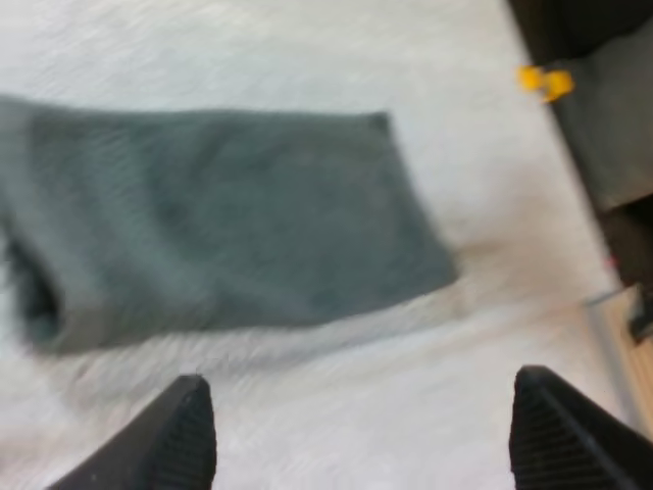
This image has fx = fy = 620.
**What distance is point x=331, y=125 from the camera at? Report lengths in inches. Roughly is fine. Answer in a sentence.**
The distance between the lens and point x=331, y=125 is 18 inches.

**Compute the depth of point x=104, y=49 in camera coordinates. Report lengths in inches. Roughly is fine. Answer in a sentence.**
The z-distance from the camera to point x=104, y=49 is 14 inches.

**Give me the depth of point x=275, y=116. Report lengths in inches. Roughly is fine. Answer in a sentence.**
Seen from the camera, point x=275, y=116 lies at a depth of 16 inches.

